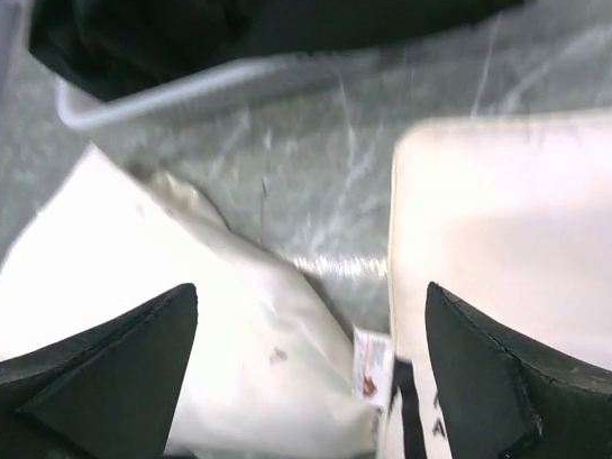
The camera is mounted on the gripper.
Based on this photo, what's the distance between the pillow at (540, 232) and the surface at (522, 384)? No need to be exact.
The distance separating the pillow at (540, 232) and the surface at (522, 384) is roughly 212 mm.
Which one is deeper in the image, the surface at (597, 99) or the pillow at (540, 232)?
Checking the pillow at (540, 232) against the surface at (597, 99), the farther from the camera turns out to be the surface at (597, 99).
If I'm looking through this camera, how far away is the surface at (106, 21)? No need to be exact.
The surface at (106, 21) sits 338 mm from the camera.
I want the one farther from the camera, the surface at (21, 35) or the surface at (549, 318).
Between the surface at (21, 35) and the surface at (549, 318), the more distant from the lens is the surface at (21, 35).
